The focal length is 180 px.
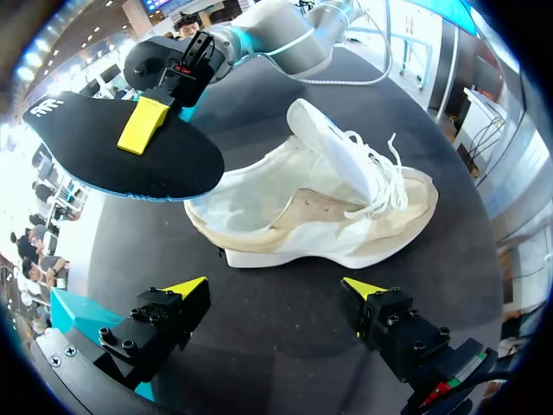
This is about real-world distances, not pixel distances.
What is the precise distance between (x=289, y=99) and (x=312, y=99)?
5.7 cm

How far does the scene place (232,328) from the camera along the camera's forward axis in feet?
0.632

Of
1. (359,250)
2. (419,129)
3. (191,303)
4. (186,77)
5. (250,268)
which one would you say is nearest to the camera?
(191,303)

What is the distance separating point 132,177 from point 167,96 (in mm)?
67

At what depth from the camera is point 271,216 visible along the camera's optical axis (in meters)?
0.172

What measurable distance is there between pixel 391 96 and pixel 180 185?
0.513m

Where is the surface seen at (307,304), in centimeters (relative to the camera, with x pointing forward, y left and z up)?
(19.1, -3.7, -10.8)

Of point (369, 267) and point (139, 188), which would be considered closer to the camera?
point (139, 188)

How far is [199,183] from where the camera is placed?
119mm

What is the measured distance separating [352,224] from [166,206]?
324 millimetres

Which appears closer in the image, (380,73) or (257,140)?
(257,140)

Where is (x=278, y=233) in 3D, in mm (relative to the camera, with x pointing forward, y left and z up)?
(150, -3, -18)

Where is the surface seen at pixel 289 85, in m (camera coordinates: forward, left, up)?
(0.427, -0.039, 0.357)

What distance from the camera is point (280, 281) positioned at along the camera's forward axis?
21.0 cm

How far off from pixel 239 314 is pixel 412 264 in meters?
0.228

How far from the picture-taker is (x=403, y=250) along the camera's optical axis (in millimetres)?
189

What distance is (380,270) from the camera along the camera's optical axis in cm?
18.7

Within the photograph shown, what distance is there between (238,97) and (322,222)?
0.478m

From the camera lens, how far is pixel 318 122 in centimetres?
8.9

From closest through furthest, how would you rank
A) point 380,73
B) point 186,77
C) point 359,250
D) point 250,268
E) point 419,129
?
point 186,77, point 359,250, point 250,268, point 419,129, point 380,73

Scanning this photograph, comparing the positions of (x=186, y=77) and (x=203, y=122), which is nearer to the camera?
(x=186, y=77)

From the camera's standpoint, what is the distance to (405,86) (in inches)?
13.95

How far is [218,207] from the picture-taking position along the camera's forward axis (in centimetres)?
16.3
